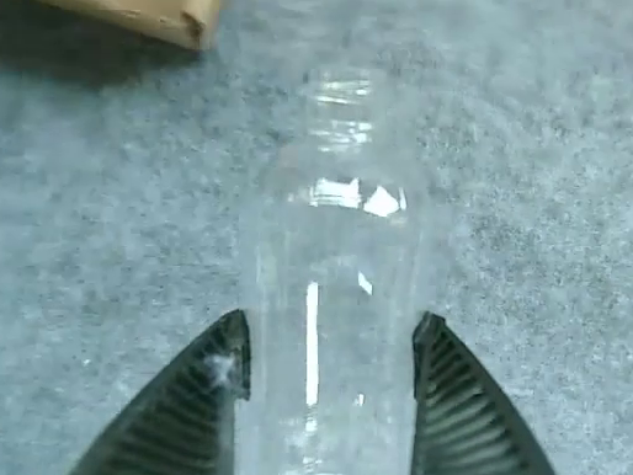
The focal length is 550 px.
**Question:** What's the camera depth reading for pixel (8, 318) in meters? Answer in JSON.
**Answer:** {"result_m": 0.200}

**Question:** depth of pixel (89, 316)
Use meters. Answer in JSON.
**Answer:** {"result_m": 0.203}

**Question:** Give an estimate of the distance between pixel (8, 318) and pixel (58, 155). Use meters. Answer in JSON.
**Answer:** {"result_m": 0.059}

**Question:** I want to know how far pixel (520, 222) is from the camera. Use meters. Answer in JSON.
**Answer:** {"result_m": 0.216}

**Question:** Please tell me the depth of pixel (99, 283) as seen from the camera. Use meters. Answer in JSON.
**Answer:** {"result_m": 0.202}

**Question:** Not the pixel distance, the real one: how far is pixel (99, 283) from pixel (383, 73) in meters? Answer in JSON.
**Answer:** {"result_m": 0.128}

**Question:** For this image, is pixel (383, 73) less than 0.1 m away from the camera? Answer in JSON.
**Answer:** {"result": false}

